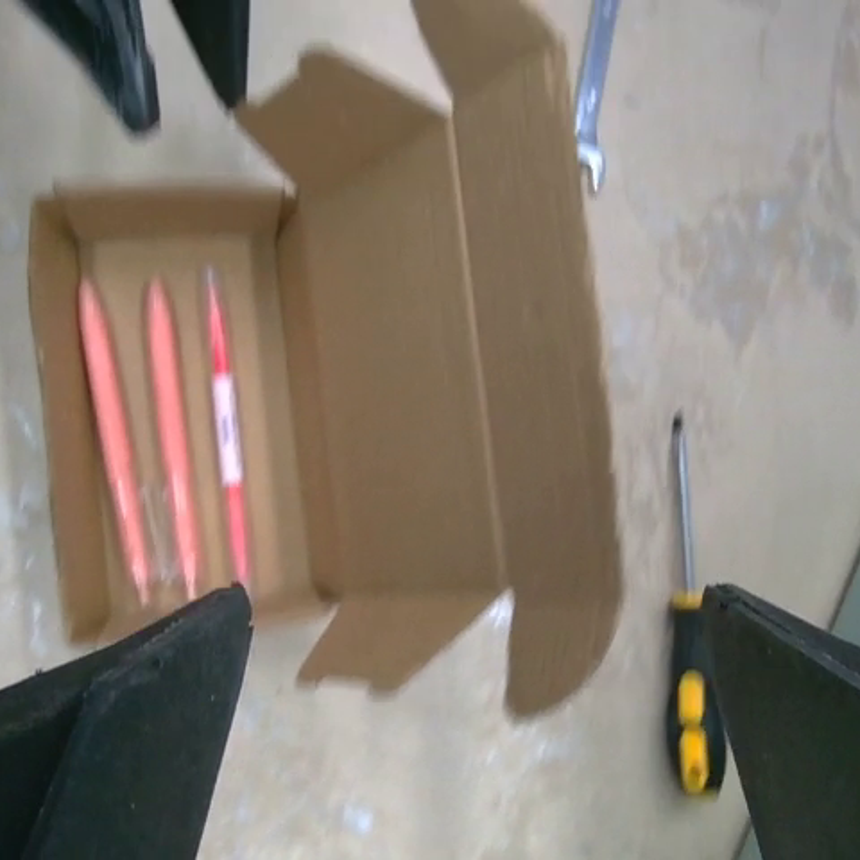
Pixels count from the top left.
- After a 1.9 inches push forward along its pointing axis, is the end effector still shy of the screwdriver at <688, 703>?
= yes
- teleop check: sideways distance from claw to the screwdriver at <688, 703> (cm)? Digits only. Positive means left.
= -10.5
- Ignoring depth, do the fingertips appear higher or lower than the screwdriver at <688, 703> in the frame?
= higher
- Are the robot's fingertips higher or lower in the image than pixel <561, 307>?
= lower
